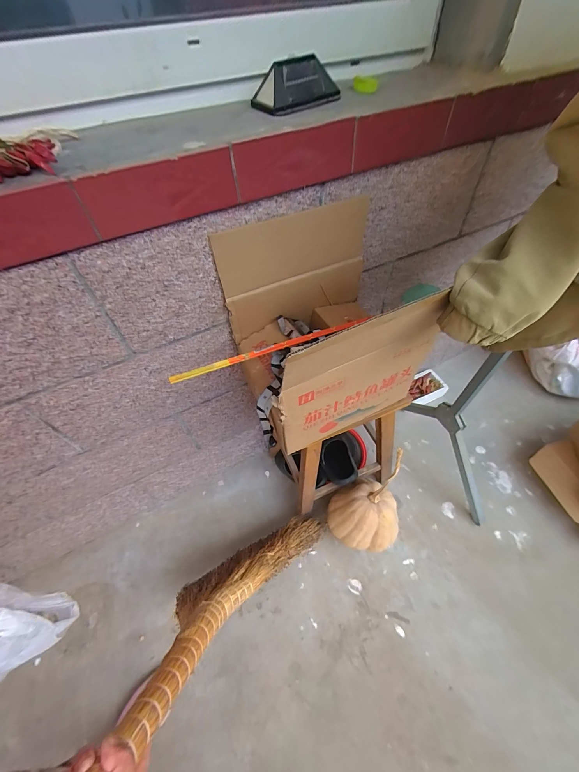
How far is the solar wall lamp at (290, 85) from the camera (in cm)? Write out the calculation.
Edges: (251, 107), (335, 83)
Actual size: about 13.3 cm
Size in pixels = sqrt((335 - 251)^2 + (107 - 83)^2) = 87 px
Focal length: about 300 px
Distance = focal length * actual size / size in pixels = 300 * 13.3 / 87 = 45.9 cm
